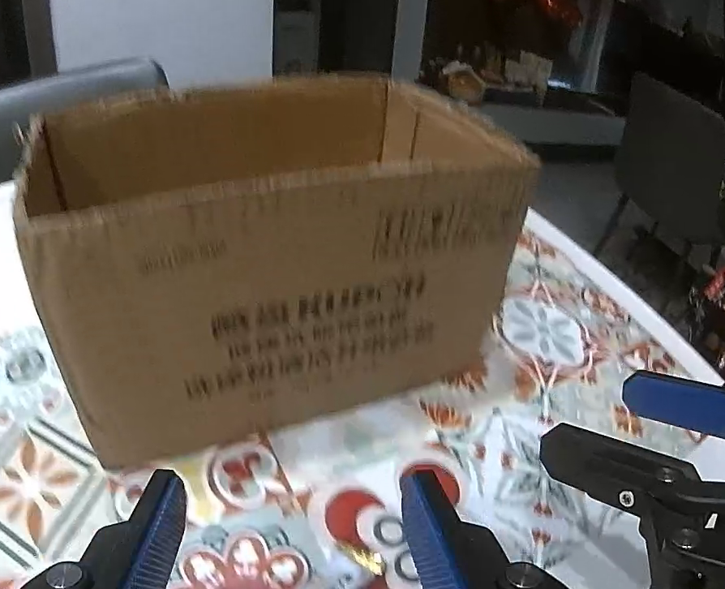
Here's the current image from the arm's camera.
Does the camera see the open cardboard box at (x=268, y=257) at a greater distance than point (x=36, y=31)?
no

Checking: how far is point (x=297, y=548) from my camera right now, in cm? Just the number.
21.4

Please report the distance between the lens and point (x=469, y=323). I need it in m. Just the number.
0.281

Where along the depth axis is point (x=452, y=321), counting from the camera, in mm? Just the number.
272

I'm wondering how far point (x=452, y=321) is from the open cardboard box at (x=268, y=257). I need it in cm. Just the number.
12.3

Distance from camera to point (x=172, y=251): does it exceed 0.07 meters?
yes

